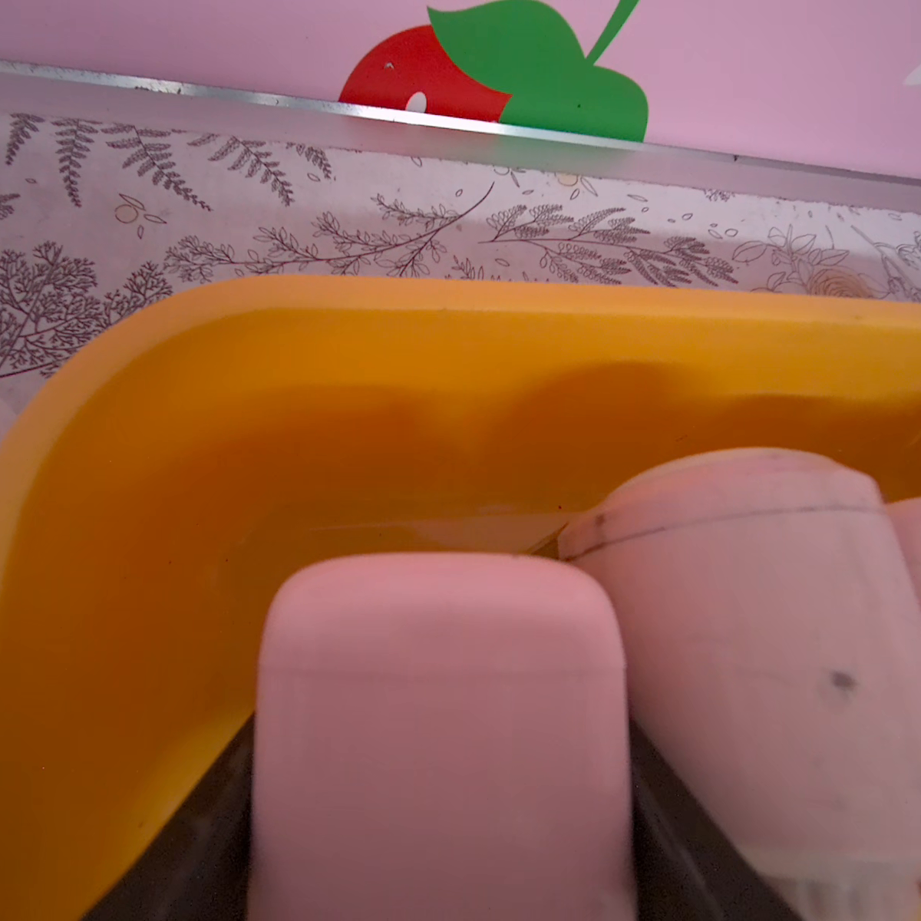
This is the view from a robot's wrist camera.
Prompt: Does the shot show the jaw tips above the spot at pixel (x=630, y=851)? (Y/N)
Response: Y.

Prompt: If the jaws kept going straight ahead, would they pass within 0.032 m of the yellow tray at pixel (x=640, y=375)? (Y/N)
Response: N.

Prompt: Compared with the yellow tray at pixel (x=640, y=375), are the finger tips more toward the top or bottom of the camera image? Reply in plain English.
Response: The finger tips are nearer the bottom of the camera image than the yellow tray at pixel (x=640, y=375).

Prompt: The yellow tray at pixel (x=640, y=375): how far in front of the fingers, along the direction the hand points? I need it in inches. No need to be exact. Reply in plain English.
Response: Counting only the direction the gripper points, the yellow tray at pixel (x=640, y=375) is ahead of the jaw tips by 3 in.

